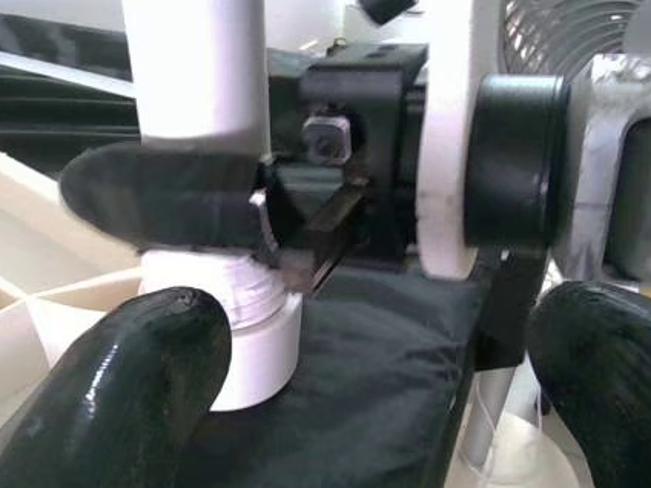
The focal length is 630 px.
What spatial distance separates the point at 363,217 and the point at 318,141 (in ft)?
0.069

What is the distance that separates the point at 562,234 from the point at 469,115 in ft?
0.108

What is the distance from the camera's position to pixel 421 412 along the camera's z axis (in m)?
0.251

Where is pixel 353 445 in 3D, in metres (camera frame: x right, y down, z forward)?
(0.011, 0.080, 0.237)

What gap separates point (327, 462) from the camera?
230 millimetres

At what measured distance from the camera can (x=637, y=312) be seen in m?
0.076

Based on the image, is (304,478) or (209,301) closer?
(209,301)

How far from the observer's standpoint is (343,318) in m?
0.309

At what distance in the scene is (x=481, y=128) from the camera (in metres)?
0.135

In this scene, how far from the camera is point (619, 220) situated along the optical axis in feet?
0.404

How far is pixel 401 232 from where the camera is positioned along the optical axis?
153 mm

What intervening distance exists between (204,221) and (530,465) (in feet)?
3.222

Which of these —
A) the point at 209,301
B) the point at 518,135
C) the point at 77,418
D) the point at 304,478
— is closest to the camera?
the point at 77,418

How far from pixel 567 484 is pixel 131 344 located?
103.4cm

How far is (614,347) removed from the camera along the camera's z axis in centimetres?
7.6

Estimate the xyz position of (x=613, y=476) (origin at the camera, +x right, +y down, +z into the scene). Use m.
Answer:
(0.036, 0.029, 0.074)

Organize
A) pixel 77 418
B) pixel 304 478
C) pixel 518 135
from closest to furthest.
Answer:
pixel 77 418 < pixel 518 135 < pixel 304 478

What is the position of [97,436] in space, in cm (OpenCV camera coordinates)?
(-2.3, 2.0, 6.0)

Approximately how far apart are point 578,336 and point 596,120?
0.166 ft

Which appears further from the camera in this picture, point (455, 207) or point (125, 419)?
point (455, 207)

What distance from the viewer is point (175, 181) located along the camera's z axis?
148 millimetres

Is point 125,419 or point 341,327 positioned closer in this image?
point 125,419

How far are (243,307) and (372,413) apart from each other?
0.080m
